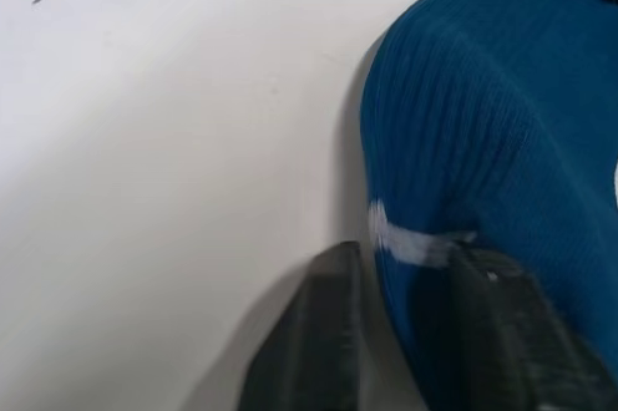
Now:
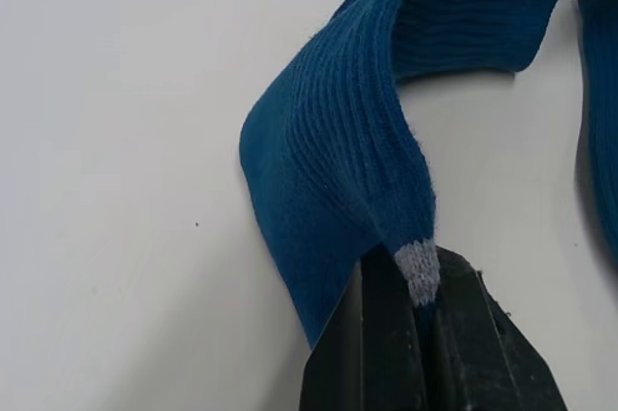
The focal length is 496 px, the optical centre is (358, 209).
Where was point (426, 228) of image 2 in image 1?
on the gripper
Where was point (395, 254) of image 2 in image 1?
on the gripper
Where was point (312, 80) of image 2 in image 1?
on the gripper
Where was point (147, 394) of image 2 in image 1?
out of view
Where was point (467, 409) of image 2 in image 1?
on the gripper
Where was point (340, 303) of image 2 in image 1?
on the gripper
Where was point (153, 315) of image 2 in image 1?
out of view
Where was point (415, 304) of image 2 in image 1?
on the gripper
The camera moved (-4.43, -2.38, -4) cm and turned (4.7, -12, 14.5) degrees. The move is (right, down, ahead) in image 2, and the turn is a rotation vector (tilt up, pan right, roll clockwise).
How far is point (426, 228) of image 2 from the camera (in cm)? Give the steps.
Same point in image 1: it moves with the camera, so can't triangulate
Depth ~ 7.5 cm
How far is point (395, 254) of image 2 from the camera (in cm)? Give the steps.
Same point in image 1: it moves with the camera, so can't triangulate
Depth ~ 7.5 cm
